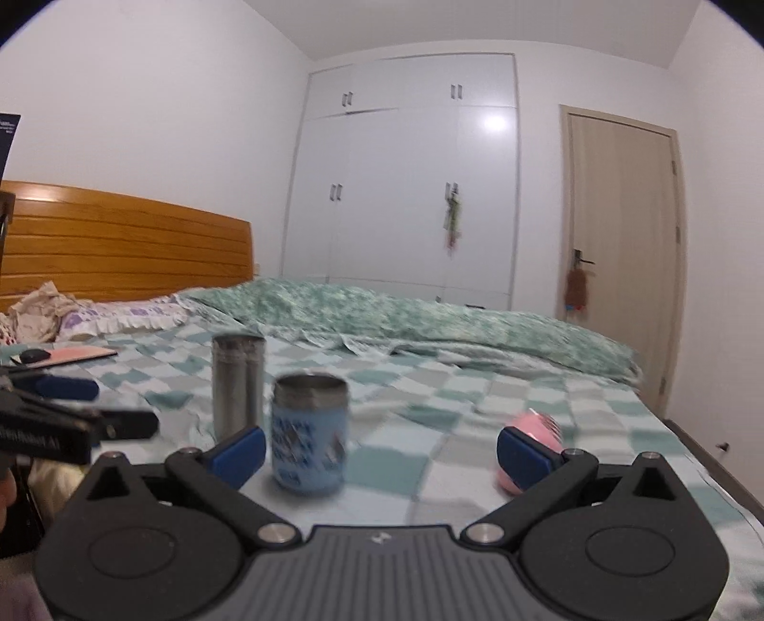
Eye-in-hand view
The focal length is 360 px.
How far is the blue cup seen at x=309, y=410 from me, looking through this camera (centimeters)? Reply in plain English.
The estimated depth of the blue cup seen at x=309, y=410 from the camera is 32.0 cm.
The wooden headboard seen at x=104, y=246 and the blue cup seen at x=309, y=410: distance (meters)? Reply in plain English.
The Euclidean distance from the wooden headboard seen at x=104, y=246 to the blue cup seen at x=309, y=410 measures 1.567 m.
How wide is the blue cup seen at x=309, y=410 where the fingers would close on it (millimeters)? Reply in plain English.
The estimated width of the blue cup seen at x=309, y=410 is 75 mm.
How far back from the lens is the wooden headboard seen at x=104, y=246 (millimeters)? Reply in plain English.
In this image, the depth of the wooden headboard seen at x=104, y=246 is roughly 1191 mm.
